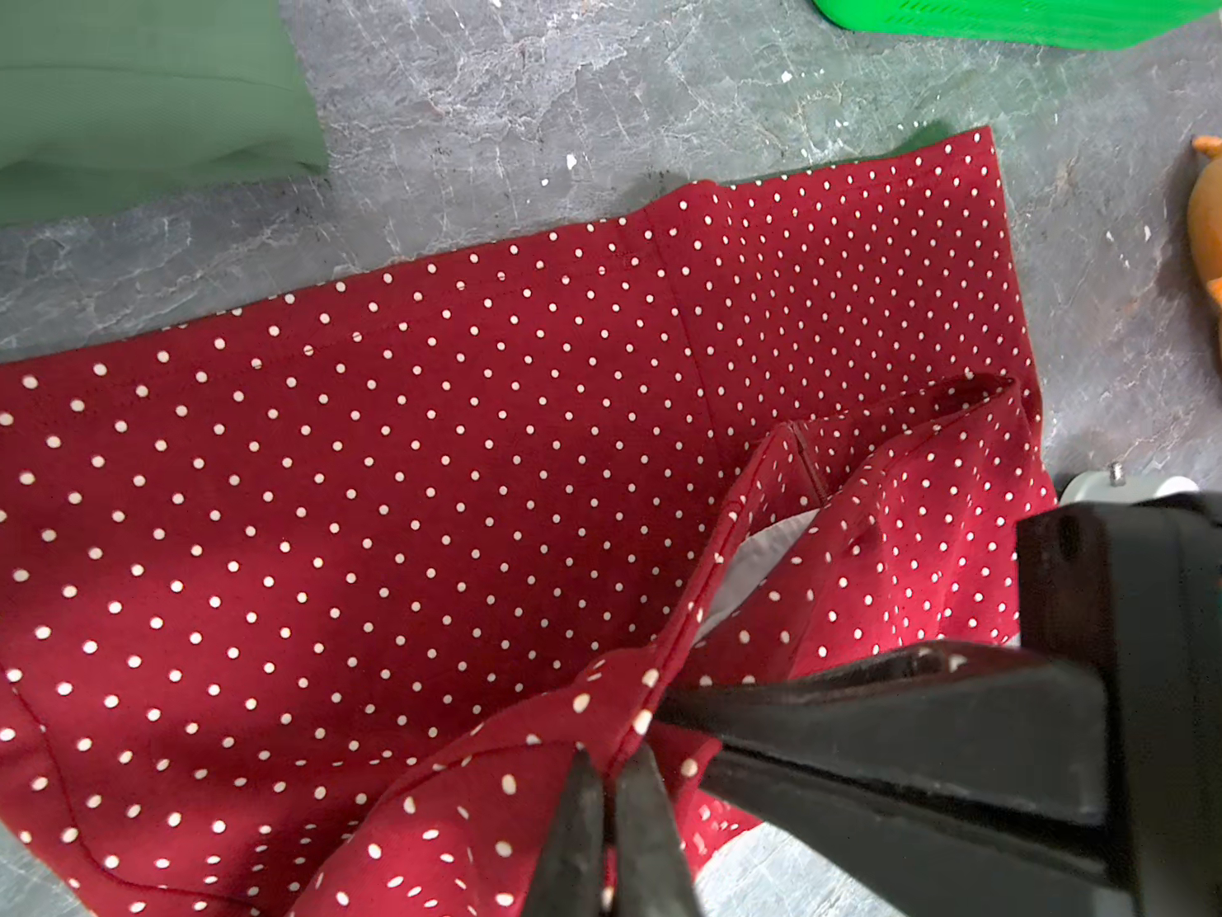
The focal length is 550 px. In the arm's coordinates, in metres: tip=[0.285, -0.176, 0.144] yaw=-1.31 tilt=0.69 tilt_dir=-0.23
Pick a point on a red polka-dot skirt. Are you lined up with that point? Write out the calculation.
Red polka-dot skirt: at (274, 568)
Spot straight below the gripper: (611, 785)
Offset right in the picture ≈ -0.075 m
Offset up in the picture ≈ 0.032 m
Picture right, in the arm's axes = (cos(yaw), sin(yaw)) = (cos(-1.31), sin(-1.31)) = (0.258, -0.966)
Picture up, in the arm's axes = (-sin(yaw), cos(yaw)) = (0.966, 0.258)
Move = offset right × picture right + offset up × picture up = -0.075 × (0.258, -0.966) + 0.032 × (0.966, 0.258) = (0.012, 0.081) m
Goal = tip + move = (0.285, -0.176) + (0.012, 0.081) = (0.297, -0.095) m
Distance to move = √(0.012² + 0.081²) = 0.082 m
Lined up (within 0.02 m)? 0.082 ≥ 0.02, so no
